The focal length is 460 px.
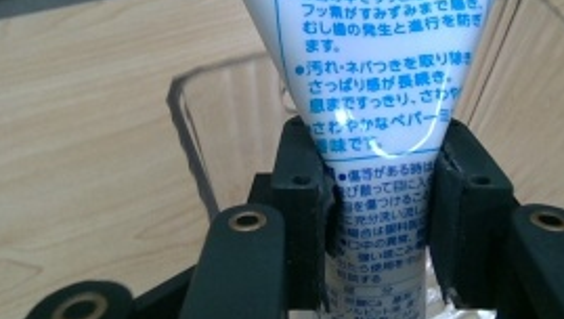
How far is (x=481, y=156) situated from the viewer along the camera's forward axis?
82 millimetres

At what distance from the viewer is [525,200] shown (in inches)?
8.58

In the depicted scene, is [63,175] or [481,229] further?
[63,175]

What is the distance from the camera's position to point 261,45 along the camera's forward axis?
290mm

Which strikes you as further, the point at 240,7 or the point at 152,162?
the point at 240,7

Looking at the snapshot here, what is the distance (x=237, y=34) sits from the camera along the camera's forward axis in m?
0.296

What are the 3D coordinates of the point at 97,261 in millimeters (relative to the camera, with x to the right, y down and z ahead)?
(-77, 42, 202)

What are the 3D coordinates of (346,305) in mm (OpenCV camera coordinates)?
(13, 29, 92)

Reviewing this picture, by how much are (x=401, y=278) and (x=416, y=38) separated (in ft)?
0.153

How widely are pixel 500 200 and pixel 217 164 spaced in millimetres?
174

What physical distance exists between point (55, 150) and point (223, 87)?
0.092 meters

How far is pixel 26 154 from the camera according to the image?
0.784 ft

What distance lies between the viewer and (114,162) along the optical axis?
0.769 ft

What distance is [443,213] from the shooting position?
82 mm

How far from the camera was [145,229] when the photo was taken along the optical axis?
211 millimetres

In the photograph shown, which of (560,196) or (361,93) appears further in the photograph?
(560,196)

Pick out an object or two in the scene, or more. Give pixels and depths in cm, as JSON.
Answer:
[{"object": "toothpaste tube", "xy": [372, 51], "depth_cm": 8.2}]

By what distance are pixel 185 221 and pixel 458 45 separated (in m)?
0.160
